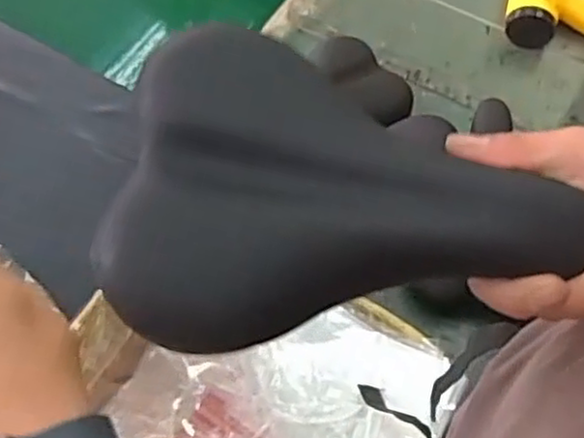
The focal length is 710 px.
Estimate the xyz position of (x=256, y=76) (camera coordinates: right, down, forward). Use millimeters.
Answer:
(-17, -70, 345)

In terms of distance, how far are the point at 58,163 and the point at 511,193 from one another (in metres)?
0.778

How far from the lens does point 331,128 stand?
1.121ft

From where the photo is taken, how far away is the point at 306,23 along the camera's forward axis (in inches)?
40.68

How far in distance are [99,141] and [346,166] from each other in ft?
2.305

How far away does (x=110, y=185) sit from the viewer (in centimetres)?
95.3

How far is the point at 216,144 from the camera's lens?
13.10 inches

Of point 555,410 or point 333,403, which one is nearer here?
point 555,410

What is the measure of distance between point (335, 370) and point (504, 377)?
31.4cm

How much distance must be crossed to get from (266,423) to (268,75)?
450 millimetres

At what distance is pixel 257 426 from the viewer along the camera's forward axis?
716 millimetres

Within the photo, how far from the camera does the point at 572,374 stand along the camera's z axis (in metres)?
0.349

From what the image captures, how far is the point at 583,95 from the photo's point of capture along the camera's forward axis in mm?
952

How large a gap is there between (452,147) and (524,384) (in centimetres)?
14.3

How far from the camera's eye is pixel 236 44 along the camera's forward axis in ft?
1.150

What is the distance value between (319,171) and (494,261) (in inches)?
3.80

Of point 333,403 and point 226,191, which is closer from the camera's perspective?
point 226,191

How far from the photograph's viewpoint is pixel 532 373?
392mm

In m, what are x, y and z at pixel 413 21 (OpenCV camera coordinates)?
(0.183, -0.296, 1.025)

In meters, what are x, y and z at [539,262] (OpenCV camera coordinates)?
(0.121, 0.021, 0.338)
